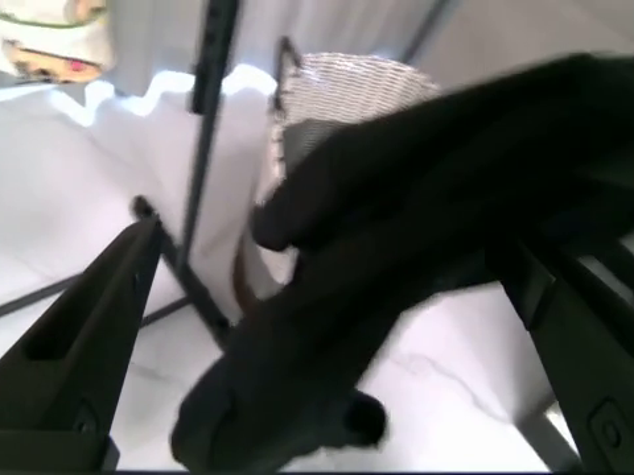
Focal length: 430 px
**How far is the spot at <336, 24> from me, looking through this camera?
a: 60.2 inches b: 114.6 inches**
a

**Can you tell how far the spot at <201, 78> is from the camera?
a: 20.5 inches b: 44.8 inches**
a

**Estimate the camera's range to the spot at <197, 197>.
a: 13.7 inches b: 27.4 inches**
b

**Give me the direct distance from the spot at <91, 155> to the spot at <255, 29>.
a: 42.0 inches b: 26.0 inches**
b

